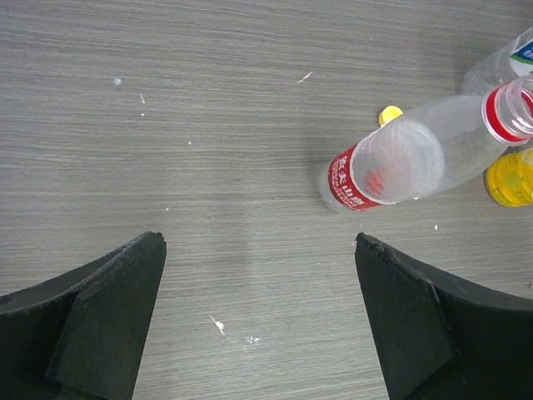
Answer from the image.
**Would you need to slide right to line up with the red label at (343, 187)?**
Yes.

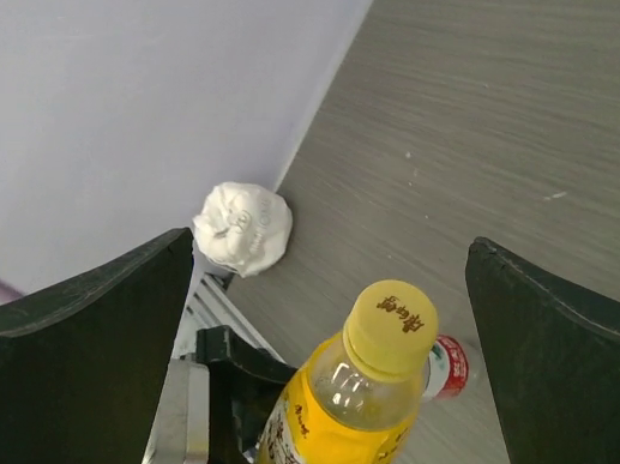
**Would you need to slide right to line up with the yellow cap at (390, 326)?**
Yes.

